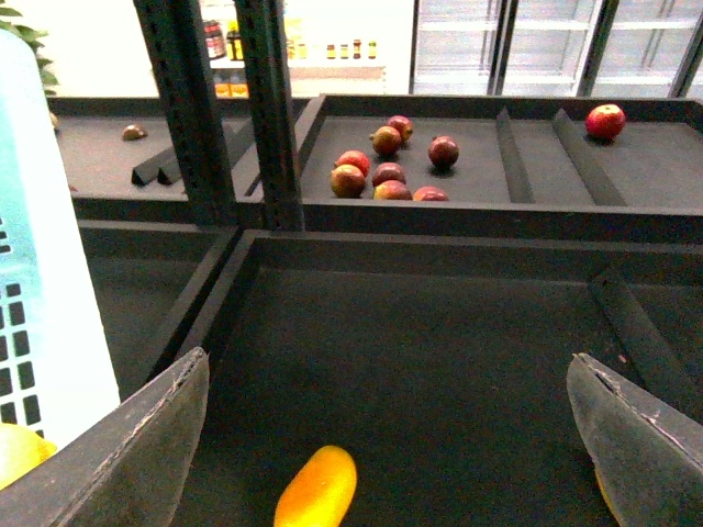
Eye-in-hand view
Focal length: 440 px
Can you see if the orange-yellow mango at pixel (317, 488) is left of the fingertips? yes
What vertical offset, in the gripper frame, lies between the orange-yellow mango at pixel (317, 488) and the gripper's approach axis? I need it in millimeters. down by 347 millimeters
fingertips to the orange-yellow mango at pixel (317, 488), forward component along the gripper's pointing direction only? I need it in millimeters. 196 millimeters
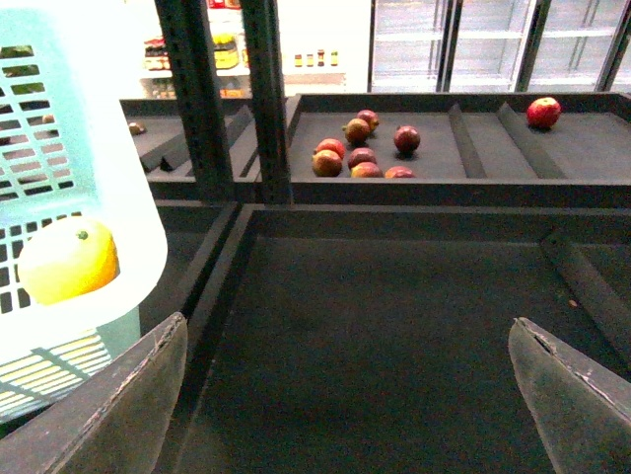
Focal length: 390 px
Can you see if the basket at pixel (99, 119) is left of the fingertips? yes
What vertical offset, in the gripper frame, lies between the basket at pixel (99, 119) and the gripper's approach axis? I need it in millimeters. up by 10 millimeters
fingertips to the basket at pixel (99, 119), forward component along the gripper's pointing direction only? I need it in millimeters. 188 millimeters
